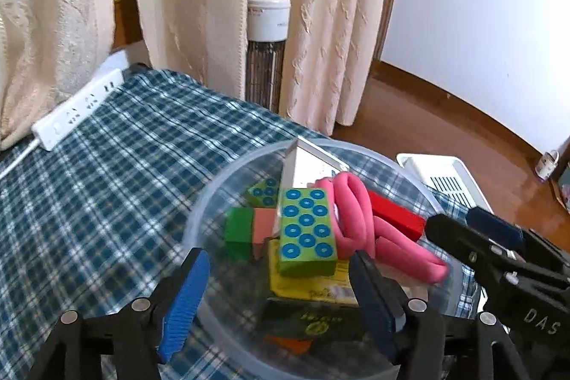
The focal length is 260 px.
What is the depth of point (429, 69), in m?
1.980
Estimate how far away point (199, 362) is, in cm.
14.9
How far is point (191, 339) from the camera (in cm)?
16.0
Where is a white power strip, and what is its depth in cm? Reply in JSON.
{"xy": [68, 114], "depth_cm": 29.6}
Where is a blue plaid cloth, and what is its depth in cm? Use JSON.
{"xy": [83, 228], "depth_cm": 20.7}
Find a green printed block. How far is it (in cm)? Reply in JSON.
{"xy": [308, 253], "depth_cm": 13.3}
